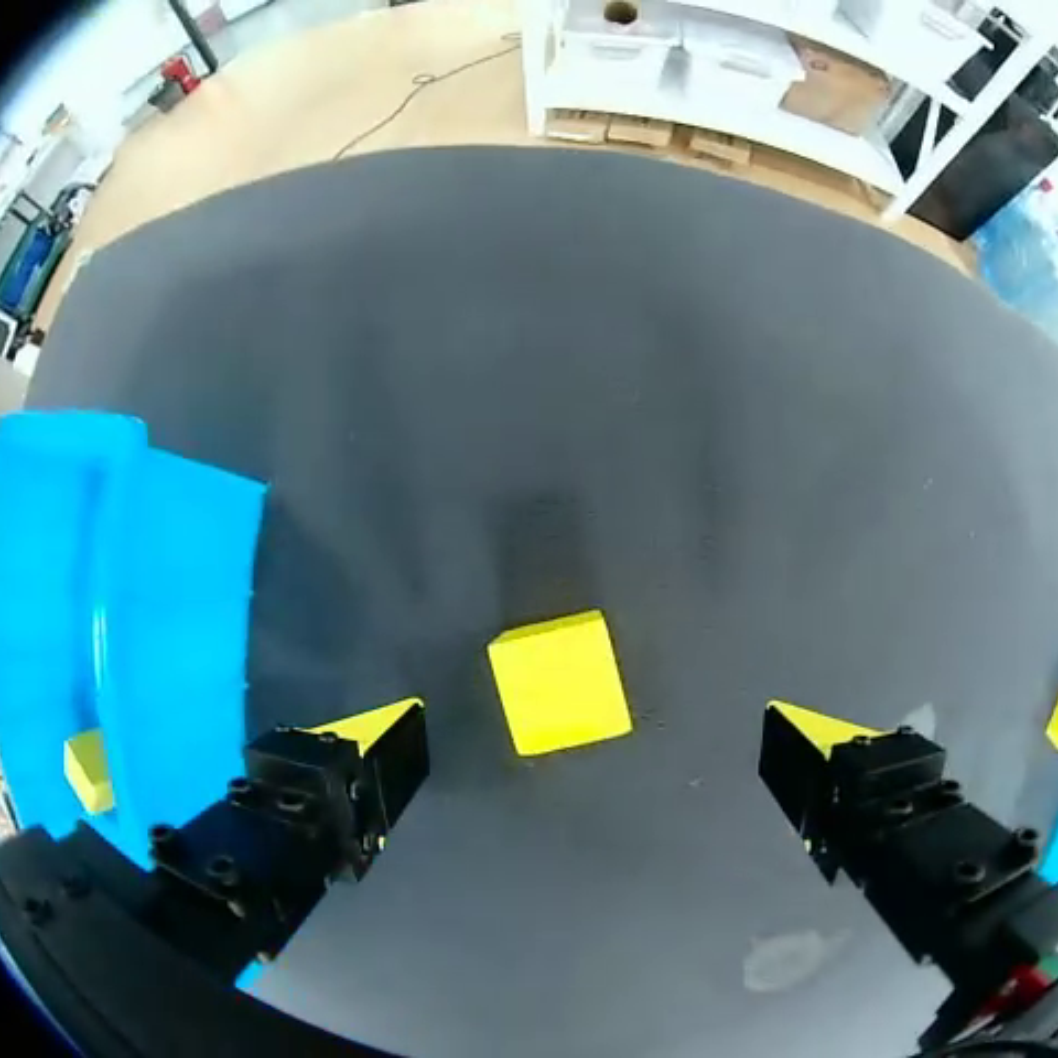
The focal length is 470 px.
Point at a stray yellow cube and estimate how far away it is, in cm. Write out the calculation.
Location: (554, 666)
Edges: (501, 698), (615, 670)
Size in the image = sqrt((615 - 501)**2 + (698 - 670)**2) = 117 px
Physical size ~ 2.9 cm
Distance = focal length * physical size / size in the image = 470 * 2.9 / 117 = 11.6 cm
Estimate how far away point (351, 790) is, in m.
0.070
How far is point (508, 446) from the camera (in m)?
0.142
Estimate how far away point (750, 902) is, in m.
0.134
